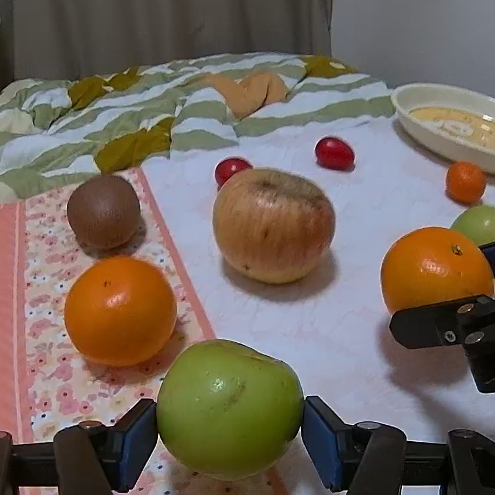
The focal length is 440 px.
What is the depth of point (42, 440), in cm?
20.0
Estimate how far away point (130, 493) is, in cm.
18.2
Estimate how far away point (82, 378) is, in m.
0.23
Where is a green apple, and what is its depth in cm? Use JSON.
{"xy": [229, 407], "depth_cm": 13.2}
